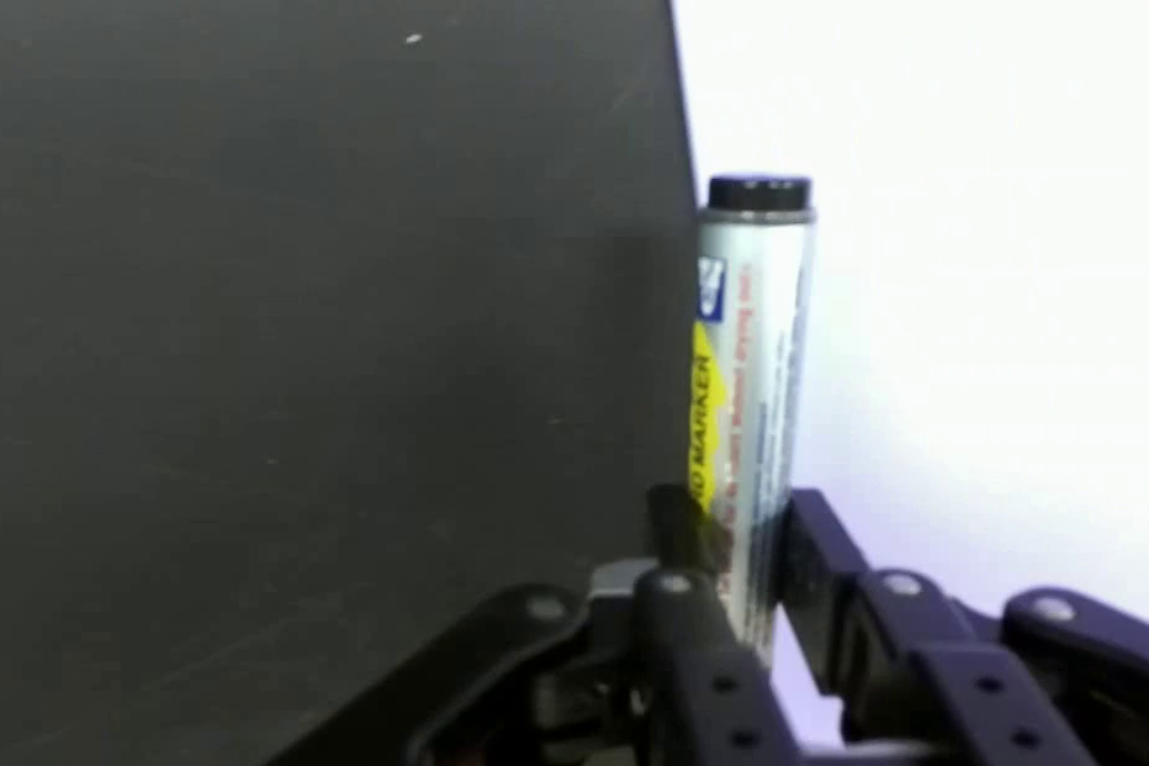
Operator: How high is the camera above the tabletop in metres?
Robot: 0.195m
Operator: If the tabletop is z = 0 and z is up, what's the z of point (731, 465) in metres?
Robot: 0.057m
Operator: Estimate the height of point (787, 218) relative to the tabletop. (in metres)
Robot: 0.056m
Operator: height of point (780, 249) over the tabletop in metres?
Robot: 0.056m
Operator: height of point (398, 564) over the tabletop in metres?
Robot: 0.000m
